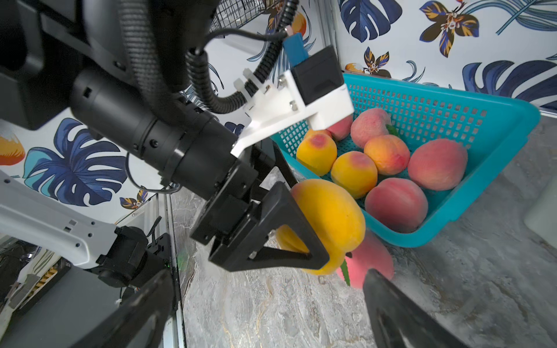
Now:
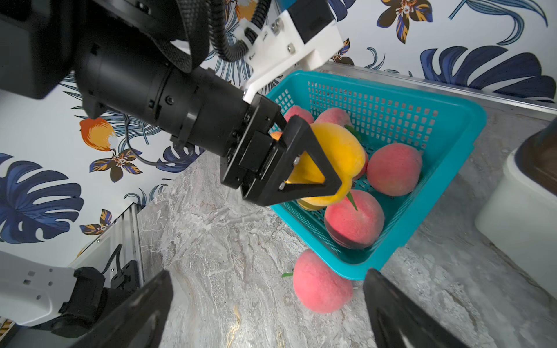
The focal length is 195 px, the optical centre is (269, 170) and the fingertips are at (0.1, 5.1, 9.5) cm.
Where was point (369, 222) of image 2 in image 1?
[414, 205]
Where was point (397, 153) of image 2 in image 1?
[442, 148]
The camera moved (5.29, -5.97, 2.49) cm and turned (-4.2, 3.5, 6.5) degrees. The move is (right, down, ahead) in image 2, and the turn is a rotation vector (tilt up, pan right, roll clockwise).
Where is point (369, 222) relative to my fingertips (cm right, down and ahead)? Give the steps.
Same point in image 1: (414, 205)
Lens distortion: small
Without the rotation = (414, 205) rotated by (4.2, -3.5, -6.5) degrees = (397, 174)
Shift in y = 174 - 222 = -48 px
Pixels from centre = 174 - 170 = 4 px
Depth = (focal length * move down - pixels from centre * move ahead) / shift = (195 * (-5.97) - 4 * 2.49) / (-48) = (-1164.15 - 9.96) / (-48) = -1174.11 / (-48) = 24.5 cm
Right of the camera ≈ 12.6 cm
Down from the camera ≈ 6.1 cm
From the fingertips = (right, down, depth) - fingertips = (12.6, 6.1, 24.5) - (0.1, 5.1, 9.5) = (12.5, 1.0, 15.0) cm
Between the fingers? no
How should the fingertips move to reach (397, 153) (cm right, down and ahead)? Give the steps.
Same point in image 1: (442, 148)
Lens distortion: small
Without the rotation = (442, 148) rotated by (4.2, -3.5, -6.5) degrees = (420, 117)
Shift in y = 117 - 153 = -36 px
Pixels from centre = 117 - 170 = -53 px
Depth = (focal length * move down - pixels from centre * move ahead) / shift = (195 * (-5.97) - (-53) * 2.49) / (-36) = (-1164.15 - (-131.97)) / (-36) = -1032.18 / (-36) = 28.7 cm
Right of the camera ≈ 18.8 cm
Down from the camera ≈ -2.3 cm
From the fingertips = (right, down, depth) - fingertips = (18.8, -2.3, 28.7) - (0.1, 5.1, 9.5) = (18.7, -7.4, 19.2) cm
Between the fingers? no
